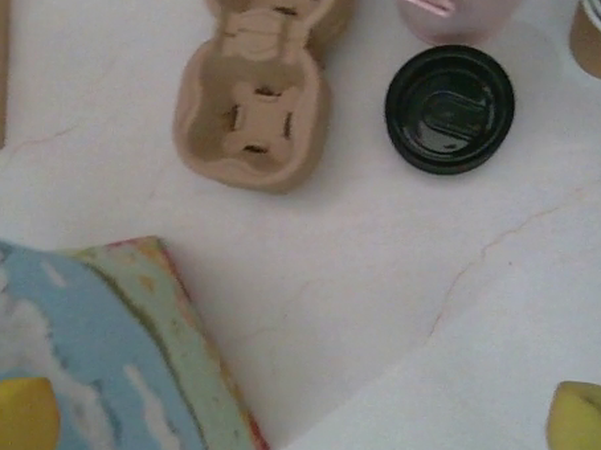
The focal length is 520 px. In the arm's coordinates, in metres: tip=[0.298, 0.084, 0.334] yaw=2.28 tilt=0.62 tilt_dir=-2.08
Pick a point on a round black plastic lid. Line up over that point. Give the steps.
Round black plastic lid: pixel (450, 98)
Going straight down, the gripper lands at: (400, 308)
Offset right in the image ≈ 0.041 m
Offset up in the image ≈ 0.156 m
Image right, in the arm's axes = (cos(yaw), sin(yaw)) = (cos(2.28), sin(2.28)) = (-0.651, 0.759)
Image up, in the arm's axes = (-sin(yaw), cos(yaw)) = (-0.759, -0.651)
Move = offset right × image right + offset up × image up = 0.041 × (-0.651, 0.759) + 0.156 × (-0.759, -0.651) = (-0.145, -0.070) m
New position = tip + move = (0.298, 0.084) + (-0.145, -0.070) = (0.153, 0.014) m
Distance to move = √((-0.145)² + (-0.070)²) = 0.161 m
Lined up before moving (within 0.02 m)? 0.161 ≥ 0.02, so no
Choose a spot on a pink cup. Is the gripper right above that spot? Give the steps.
Pink cup: pixel (450, 5)
Going straight down, the gripper lands at: (400, 308)
Offset right in the image ≈ 0.039 m
Offset up in the image ≈ 0.199 m
Image right, in the arm's axes = (cos(yaw), sin(yaw)) = (cos(2.28), sin(2.28)) = (-0.651, 0.759)
Image up, in the arm's axes = (-sin(yaw), cos(yaw)) = (-0.759, -0.651)
Move = offset right × image right + offset up × image up = 0.039 × (-0.651, 0.759) + 0.199 × (-0.759, -0.651) = (-0.176, -0.100) m
New position = tip + move = (0.298, 0.084) + (-0.176, -0.100) = (0.122, -0.016) m
Distance to move = √((-0.176)² + (-0.100)²) = 0.202 m
Lined up (within 0.02 m)? 0.202 ≥ 0.02, so no
